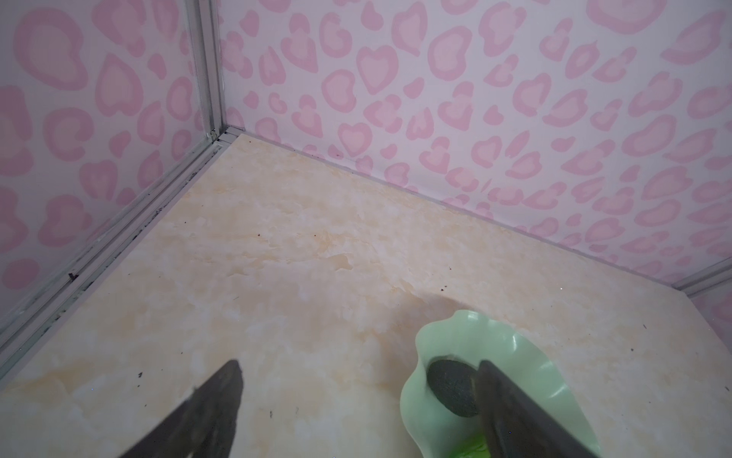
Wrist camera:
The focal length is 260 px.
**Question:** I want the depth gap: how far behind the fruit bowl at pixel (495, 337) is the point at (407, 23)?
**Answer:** 68 millimetres

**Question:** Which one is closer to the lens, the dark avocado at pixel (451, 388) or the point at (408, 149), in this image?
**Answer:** the dark avocado at pixel (451, 388)

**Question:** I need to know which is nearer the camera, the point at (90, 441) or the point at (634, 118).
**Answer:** the point at (90, 441)

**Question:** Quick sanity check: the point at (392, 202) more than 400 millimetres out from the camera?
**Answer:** yes

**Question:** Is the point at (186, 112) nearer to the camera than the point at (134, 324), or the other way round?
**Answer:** the point at (134, 324)

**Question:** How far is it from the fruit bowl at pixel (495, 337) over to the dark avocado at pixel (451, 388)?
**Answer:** 96 millimetres

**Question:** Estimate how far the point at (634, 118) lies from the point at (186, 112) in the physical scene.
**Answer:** 800 millimetres

